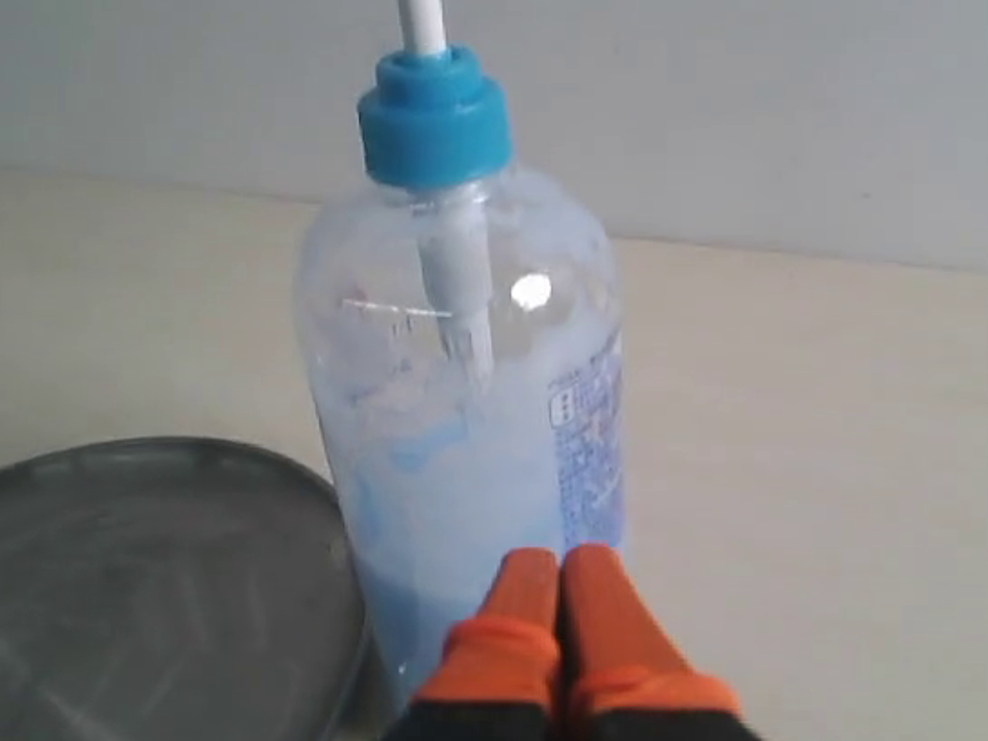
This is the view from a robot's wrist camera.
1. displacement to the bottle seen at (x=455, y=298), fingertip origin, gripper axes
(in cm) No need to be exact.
2 cm to the left, 2 cm up and 10 cm forward in the hand's frame.
